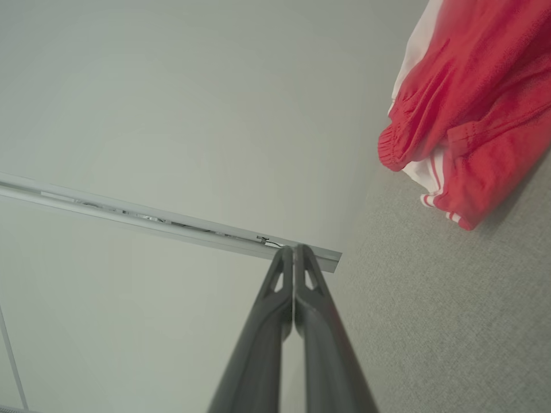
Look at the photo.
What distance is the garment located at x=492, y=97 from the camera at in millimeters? 198 mm.
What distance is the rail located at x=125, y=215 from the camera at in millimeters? 764 mm.
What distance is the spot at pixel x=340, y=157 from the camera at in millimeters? 701 mm.
